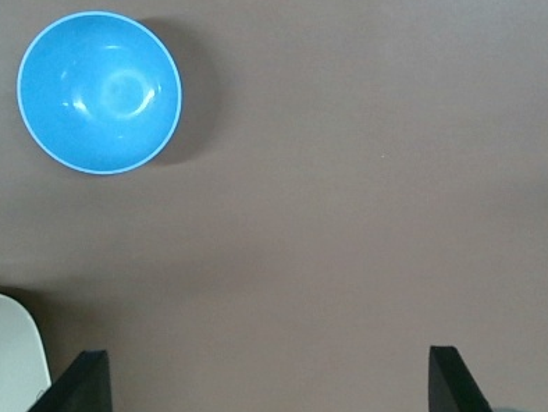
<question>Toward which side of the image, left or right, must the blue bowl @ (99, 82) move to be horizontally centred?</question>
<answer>right</answer>
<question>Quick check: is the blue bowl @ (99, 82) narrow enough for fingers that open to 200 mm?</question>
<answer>yep</answer>
